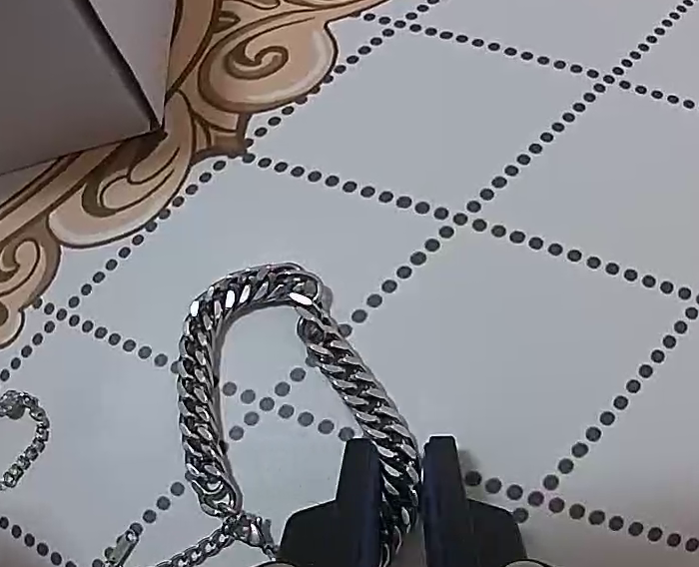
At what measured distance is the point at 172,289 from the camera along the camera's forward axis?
14.6 cm

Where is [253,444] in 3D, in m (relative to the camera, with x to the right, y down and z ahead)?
(-0.021, 0.035, 0.130)

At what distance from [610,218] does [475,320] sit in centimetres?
4.3

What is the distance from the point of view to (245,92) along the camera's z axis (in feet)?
0.543

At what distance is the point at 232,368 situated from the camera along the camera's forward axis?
0.450 ft

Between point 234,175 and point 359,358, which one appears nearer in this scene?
point 359,358

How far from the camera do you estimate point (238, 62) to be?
170 mm

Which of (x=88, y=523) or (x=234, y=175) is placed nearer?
(x=88, y=523)

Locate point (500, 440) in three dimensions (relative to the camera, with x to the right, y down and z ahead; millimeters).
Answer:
(31, 33, 124)

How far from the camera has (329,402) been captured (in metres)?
0.132

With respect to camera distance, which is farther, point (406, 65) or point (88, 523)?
point (406, 65)

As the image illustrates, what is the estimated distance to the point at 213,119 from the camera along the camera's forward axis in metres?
0.163

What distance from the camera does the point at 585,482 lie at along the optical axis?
0.118 m

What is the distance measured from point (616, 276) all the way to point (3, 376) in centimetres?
15.7

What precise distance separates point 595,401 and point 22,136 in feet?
0.536

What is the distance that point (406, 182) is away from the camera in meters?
0.149

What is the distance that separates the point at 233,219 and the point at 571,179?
8.4 cm

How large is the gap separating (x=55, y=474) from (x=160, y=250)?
6.2cm

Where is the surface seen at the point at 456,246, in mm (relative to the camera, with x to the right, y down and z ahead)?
(25, -9, 141)

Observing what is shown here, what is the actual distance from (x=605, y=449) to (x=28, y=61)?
6.32 inches

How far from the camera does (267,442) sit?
0.427ft
